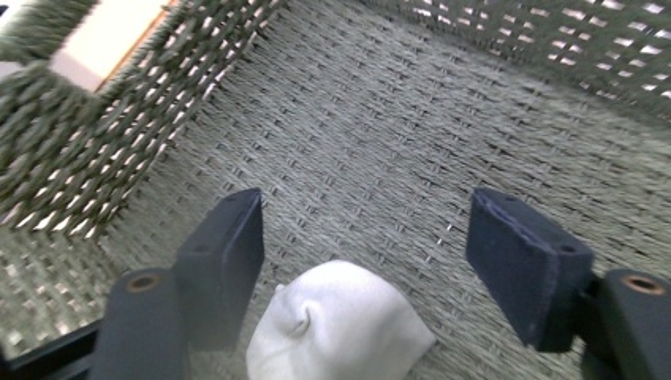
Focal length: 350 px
The photo places the balled white sock near (336, 333) at a depth of 15 centimeters.
Looking at pixel (434, 230) and pixel (527, 333), the camera sits closer to pixel (527, 333).
Between pixel (382, 103) and pixel (467, 311), the greater distance from the camera belongs to pixel (382, 103).
